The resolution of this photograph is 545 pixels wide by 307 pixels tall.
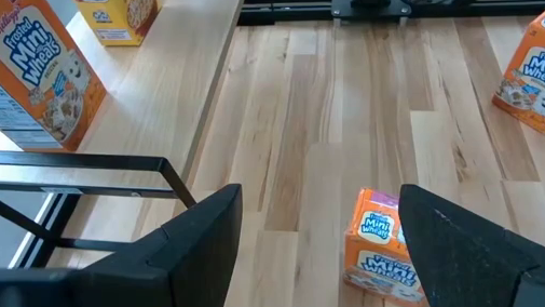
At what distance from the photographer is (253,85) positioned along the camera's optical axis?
0.519 metres

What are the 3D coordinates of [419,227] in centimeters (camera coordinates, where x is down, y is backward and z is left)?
(2.0, -9.1, -3.9)

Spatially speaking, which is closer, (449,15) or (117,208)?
(117,208)

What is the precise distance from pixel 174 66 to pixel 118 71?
5.6 centimetres

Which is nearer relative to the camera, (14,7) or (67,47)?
(14,7)

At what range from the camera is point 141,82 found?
0.331m

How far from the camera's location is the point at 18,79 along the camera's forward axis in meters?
0.237

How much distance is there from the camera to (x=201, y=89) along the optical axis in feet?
1.032

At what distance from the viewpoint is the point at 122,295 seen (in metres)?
0.047

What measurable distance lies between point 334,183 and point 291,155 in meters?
0.065

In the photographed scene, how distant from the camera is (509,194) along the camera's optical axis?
0.366 metres

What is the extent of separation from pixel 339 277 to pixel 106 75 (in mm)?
301

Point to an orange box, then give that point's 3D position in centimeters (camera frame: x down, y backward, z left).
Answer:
[382,244], at (6.3, -23.8, -7.6)

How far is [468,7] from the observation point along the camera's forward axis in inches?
20.86

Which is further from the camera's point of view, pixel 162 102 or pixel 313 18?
pixel 313 18

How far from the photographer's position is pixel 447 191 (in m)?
0.379

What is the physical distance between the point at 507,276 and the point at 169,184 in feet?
0.710

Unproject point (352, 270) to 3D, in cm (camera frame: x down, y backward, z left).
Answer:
(10.1, -30.1, -6.9)
